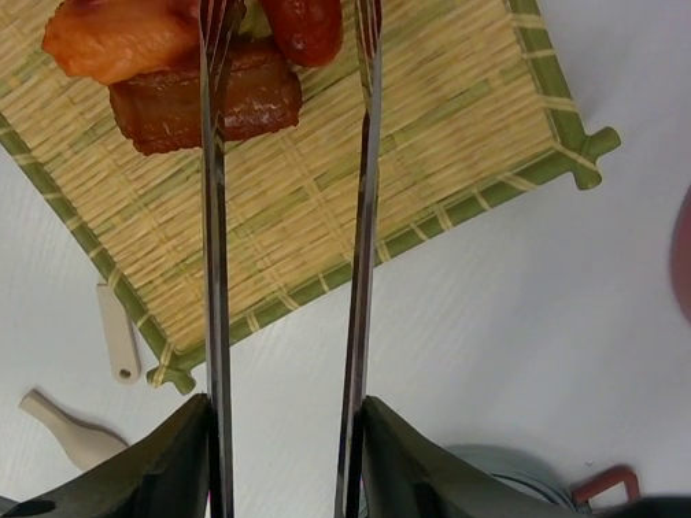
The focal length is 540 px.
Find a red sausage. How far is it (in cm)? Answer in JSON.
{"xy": [307, 25], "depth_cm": 18.8}
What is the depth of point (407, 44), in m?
0.21
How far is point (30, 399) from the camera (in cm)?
30.0
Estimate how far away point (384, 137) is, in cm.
22.4
